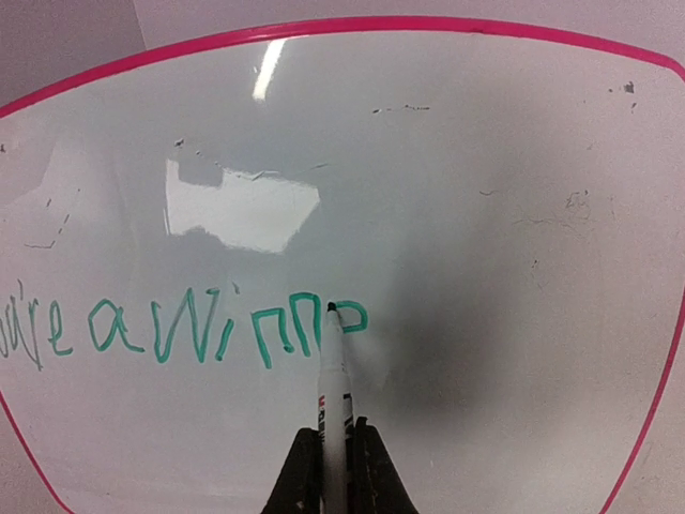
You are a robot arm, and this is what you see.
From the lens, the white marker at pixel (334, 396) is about 0.10 meters away.
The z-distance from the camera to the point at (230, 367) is 0.14 meters.
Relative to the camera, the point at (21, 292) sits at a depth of 0.15 meters.
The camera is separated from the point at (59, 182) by 0.13 meters.
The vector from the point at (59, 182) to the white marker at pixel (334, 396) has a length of 0.14 meters.
